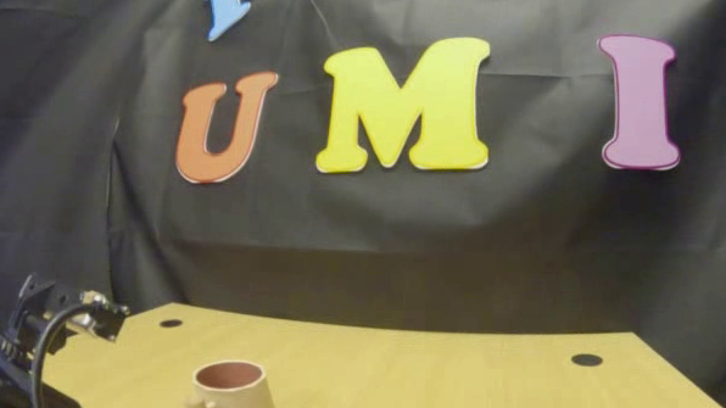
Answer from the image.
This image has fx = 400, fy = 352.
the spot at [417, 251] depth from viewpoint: 28.7in
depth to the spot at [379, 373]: 20.9in
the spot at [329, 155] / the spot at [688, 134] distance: 28.7in
